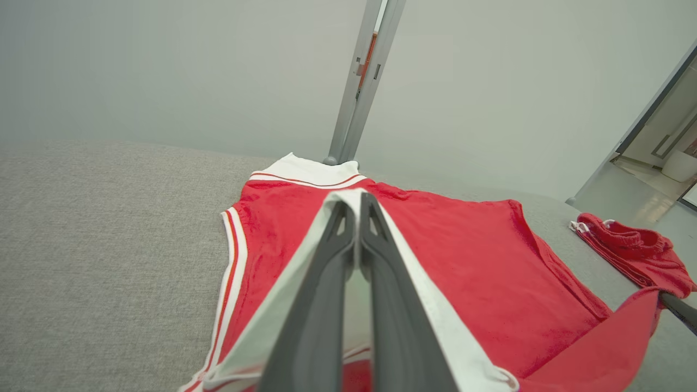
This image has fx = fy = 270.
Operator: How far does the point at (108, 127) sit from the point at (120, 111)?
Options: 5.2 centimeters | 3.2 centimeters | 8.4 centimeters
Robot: 5.2 centimeters
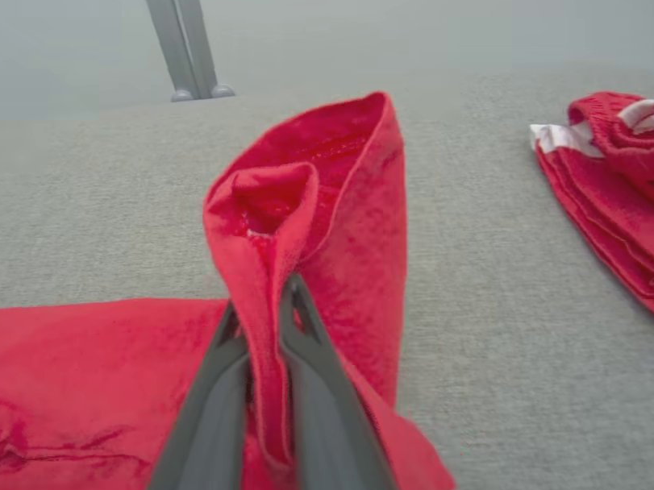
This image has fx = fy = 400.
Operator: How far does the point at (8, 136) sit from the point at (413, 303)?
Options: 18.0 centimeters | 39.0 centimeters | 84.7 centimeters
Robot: 39.0 centimeters
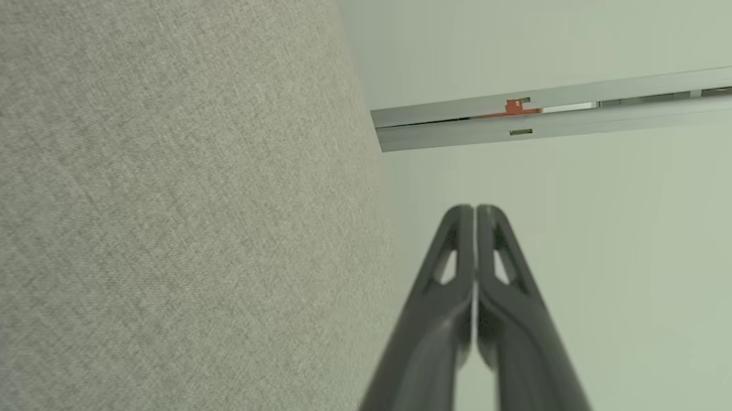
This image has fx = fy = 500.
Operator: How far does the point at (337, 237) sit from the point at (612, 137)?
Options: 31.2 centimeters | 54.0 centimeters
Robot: 54.0 centimeters
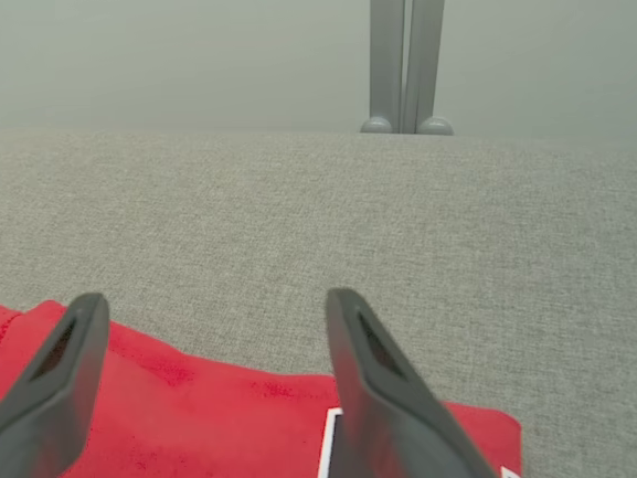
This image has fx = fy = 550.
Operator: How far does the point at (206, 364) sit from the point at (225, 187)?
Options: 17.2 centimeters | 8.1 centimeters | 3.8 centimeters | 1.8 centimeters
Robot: 17.2 centimeters
